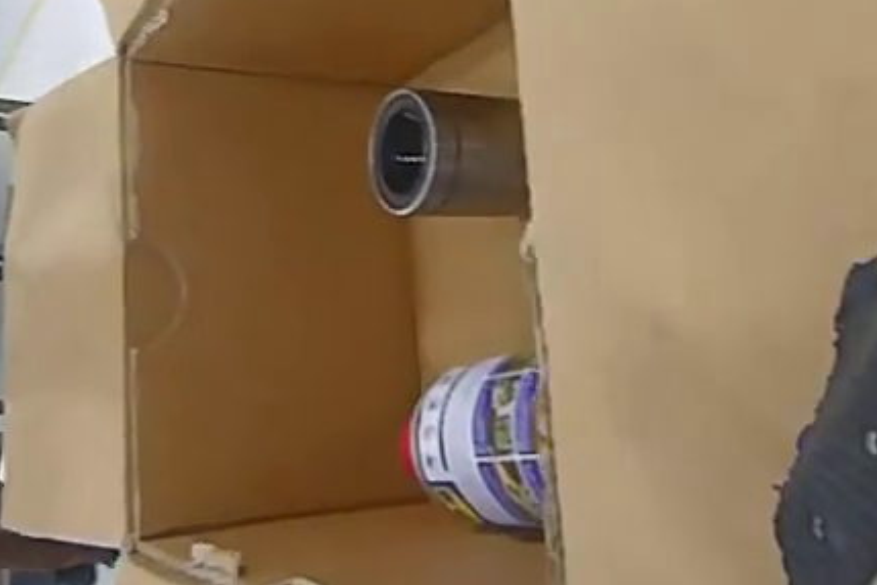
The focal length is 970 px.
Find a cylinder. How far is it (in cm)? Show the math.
Pixel: (471, 444)
Edges: (476, 363), (476, 522)
Size in pixels = 522 - 363 = 159 px
Physical size ≈ 6.1 cm
Depth = focal length * physical size / size in pixels = 970 * 6.1 / 159 = 37.2 cm
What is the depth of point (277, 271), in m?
0.50
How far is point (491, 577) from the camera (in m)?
0.31
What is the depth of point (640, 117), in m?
0.16
